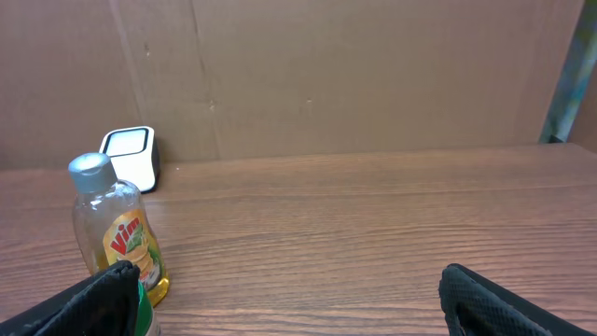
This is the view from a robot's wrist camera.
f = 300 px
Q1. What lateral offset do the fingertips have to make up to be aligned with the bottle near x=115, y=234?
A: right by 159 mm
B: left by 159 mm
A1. B

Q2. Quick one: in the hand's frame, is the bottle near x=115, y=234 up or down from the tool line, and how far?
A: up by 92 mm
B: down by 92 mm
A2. B

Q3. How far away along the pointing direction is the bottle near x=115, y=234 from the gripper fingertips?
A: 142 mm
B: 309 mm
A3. A

